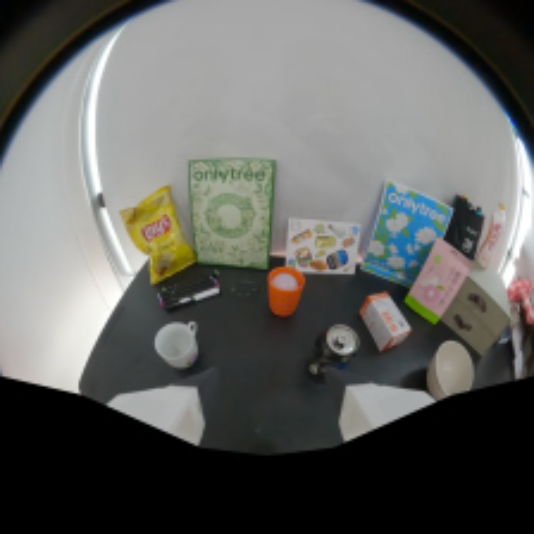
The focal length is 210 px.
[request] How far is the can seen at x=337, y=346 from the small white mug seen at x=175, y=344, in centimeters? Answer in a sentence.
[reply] The small white mug seen at x=175, y=344 lies at a distance from the can seen at x=337, y=346 of about 29.1 centimeters.
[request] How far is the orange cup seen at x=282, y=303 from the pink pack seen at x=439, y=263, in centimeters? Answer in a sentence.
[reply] The pink pack seen at x=439, y=263 lies at a distance from the orange cup seen at x=282, y=303 of about 42.0 centimeters.
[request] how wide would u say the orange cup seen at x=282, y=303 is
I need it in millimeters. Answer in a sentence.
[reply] From the image, the width of the orange cup seen at x=282, y=303 is estimated at 60 millimeters.
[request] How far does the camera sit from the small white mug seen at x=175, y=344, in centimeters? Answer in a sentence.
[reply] In this image, the depth of the small white mug seen at x=175, y=344 is roughly 35.4 centimeters.
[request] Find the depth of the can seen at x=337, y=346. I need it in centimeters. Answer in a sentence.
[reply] The camera sees the can seen at x=337, y=346 at a depth of 28.2 centimeters.
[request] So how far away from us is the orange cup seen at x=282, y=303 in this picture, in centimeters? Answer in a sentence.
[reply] The depth of the orange cup seen at x=282, y=303 is 42.0 centimeters.
